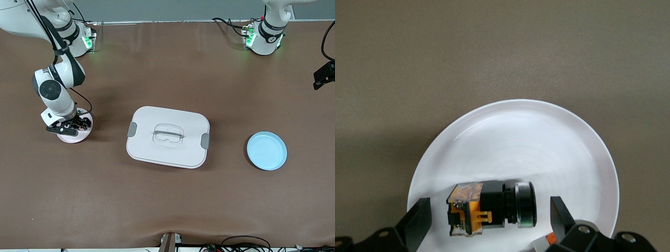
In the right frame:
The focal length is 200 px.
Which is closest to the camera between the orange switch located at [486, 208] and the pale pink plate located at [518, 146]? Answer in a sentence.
The orange switch located at [486, 208] and the pale pink plate located at [518, 146] differ in depth, and the closer of them is the orange switch.
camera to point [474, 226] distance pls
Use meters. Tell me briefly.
Along the camera's viewing axis, point [474, 226] is 0.147 meters out.
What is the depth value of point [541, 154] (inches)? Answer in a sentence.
Relative to the camera, point [541, 154] sits at a depth of 7.4 inches.
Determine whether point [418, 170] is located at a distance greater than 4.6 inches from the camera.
yes
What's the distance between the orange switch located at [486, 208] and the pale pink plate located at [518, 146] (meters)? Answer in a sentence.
The distance from the orange switch located at [486, 208] to the pale pink plate located at [518, 146] is 0.061 meters.
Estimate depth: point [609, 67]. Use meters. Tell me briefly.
The camera is separated from point [609, 67] by 0.194 meters.
